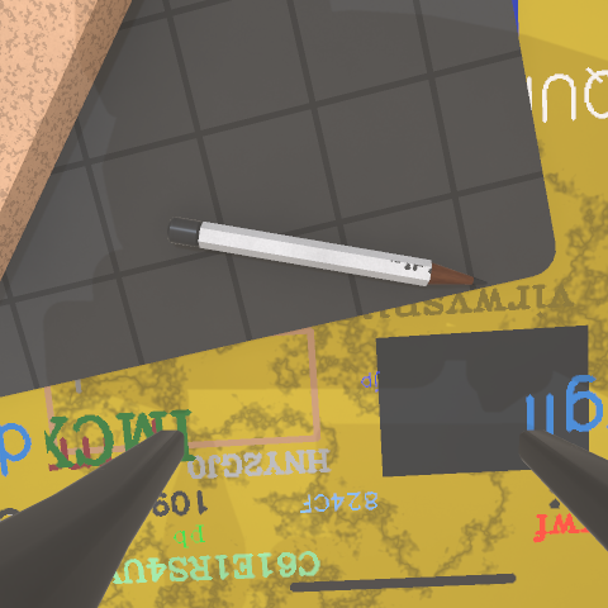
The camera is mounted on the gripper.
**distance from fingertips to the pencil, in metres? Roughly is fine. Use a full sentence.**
The gap from the gripper tips to the pencil is around 0.06 metres.

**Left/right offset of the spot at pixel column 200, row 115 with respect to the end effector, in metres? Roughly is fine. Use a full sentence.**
The lateral move that lines the hand up with the spot at pixel column 200, row 115 is 0.05 metres to the left.

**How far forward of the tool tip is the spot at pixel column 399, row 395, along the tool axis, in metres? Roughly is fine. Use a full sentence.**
Projected onto the approach axis, the distance from the fingertips to the spot at pixel column 399, row 395 comes to 0.03 metres.

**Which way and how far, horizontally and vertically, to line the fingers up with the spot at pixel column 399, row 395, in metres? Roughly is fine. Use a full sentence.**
In the plane at right angles to the fingers, the tool must move to align with the spot at pixel column 399, row 395 by 0.02 metres to the right and 0.01 metres up.

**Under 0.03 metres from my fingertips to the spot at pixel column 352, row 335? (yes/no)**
no

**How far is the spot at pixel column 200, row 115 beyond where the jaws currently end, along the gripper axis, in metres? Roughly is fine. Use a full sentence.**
Only counting the approach direction, the spot at pixel column 200, row 115 is forward of the fingertip plane by 0.03 metres.

